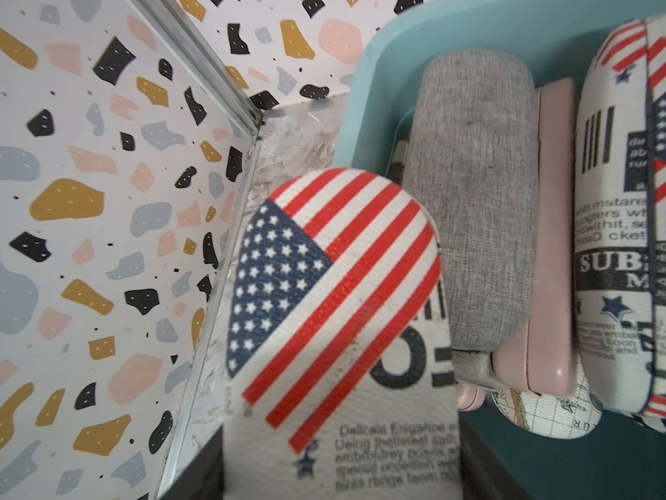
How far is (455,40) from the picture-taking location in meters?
0.170

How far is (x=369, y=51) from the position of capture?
177 millimetres

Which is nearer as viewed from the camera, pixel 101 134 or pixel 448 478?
pixel 448 478

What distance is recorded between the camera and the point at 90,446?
1.035 feet

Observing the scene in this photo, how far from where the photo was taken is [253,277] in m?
0.070

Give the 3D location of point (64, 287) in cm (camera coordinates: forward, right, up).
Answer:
(29.9, -27.9, -3.7)

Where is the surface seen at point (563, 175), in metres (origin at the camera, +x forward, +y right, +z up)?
(0.132, 0.110, 0.033)

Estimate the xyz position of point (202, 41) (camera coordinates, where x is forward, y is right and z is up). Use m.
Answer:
(0.401, -0.178, 0.267)

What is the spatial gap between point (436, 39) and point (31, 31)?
363 mm

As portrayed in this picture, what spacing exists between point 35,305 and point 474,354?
15.26 inches

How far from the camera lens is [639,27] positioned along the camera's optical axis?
11.7 cm

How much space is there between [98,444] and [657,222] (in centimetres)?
49.9

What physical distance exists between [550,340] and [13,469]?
1.475ft

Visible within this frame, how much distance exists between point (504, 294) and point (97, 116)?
0.420m

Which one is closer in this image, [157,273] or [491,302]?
[491,302]

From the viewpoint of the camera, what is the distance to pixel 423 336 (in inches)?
2.69

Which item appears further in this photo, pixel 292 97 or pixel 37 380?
pixel 292 97

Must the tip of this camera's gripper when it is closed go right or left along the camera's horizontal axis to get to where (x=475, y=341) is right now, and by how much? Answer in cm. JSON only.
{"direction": "right", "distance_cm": 5.4}

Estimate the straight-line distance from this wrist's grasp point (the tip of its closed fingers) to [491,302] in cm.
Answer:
7.0

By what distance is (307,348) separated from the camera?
6.5 cm

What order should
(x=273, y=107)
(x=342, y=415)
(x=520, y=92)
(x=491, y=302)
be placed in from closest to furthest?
(x=342, y=415), (x=491, y=302), (x=520, y=92), (x=273, y=107)

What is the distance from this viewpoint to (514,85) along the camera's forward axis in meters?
0.140

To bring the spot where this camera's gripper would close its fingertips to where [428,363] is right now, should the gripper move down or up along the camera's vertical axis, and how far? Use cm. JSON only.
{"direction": "up", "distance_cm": 2.8}

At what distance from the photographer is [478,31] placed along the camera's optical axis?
16.3cm

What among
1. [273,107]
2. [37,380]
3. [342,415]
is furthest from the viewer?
[273,107]

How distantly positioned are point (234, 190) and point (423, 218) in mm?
474

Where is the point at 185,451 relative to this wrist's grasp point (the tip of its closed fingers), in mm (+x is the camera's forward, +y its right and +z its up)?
(234, -176, -169)
